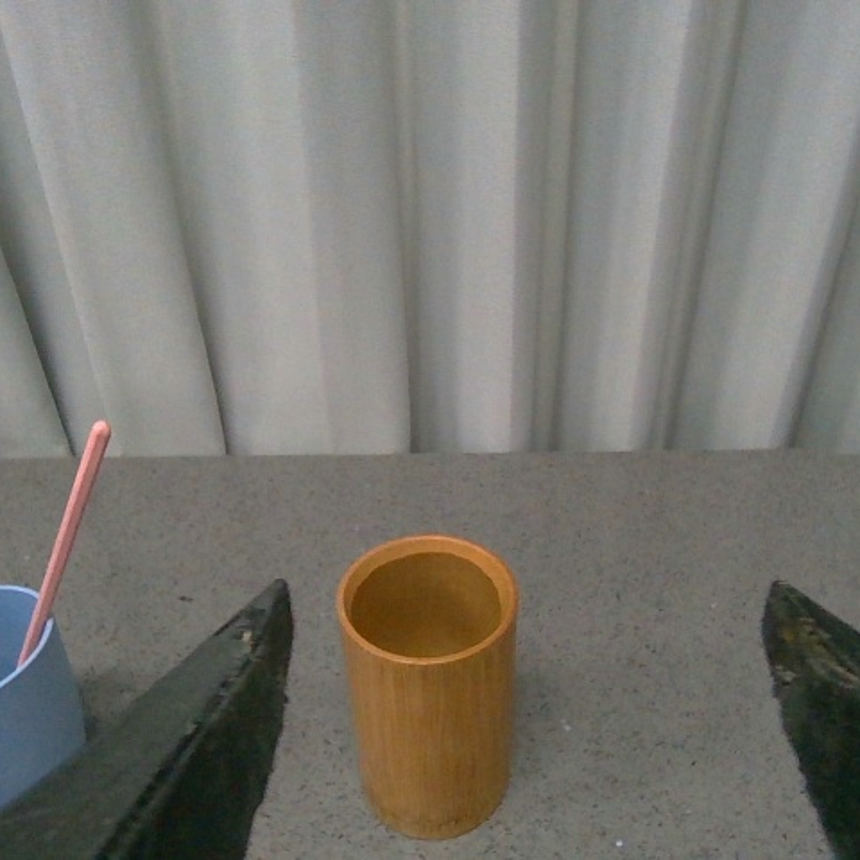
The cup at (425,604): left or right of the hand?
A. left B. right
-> A. left
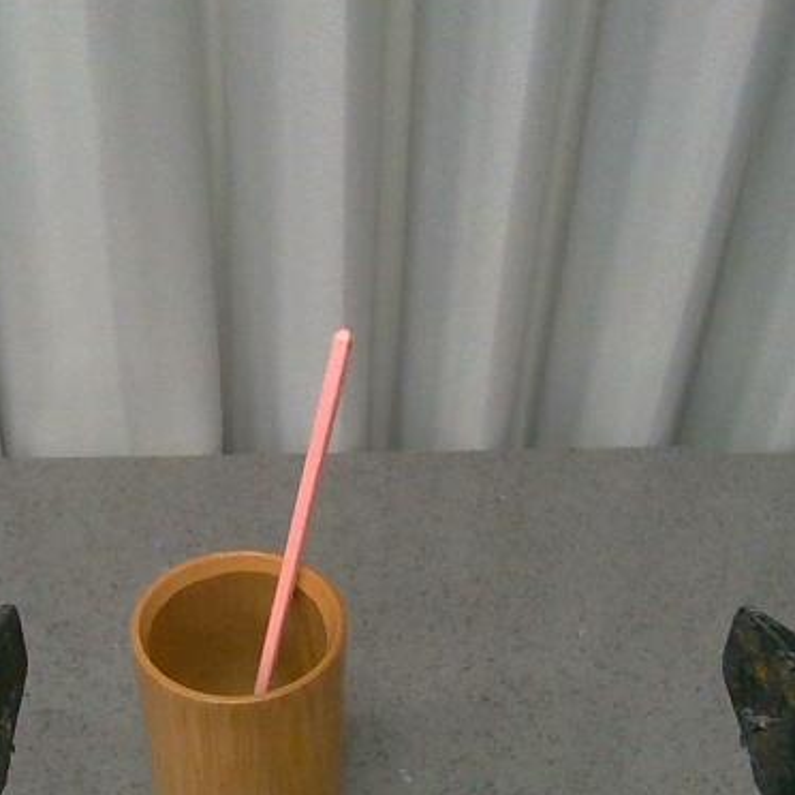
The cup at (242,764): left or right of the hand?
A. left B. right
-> A. left
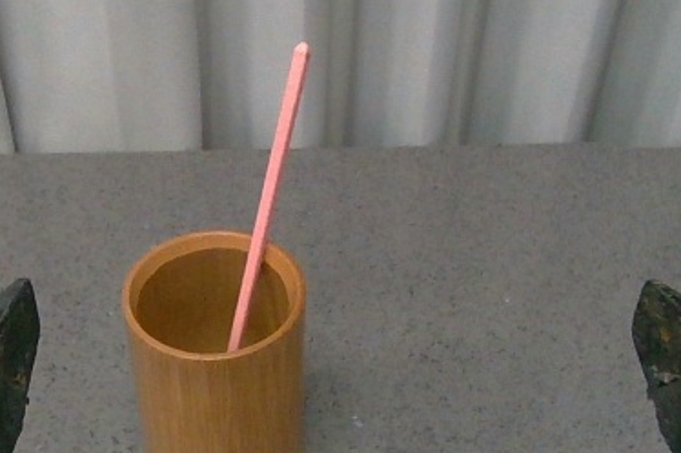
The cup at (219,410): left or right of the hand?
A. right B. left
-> B. left
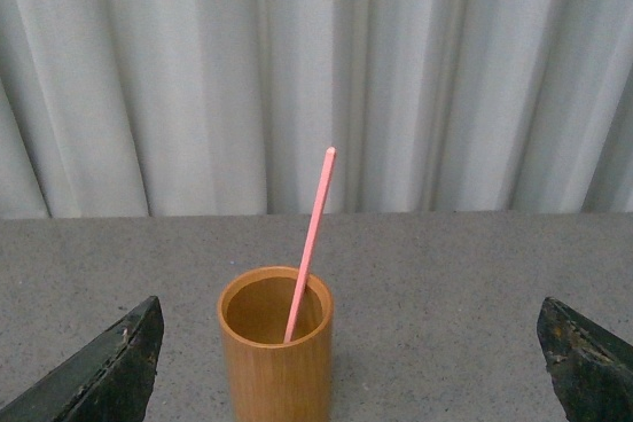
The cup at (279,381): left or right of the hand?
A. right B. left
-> B. left
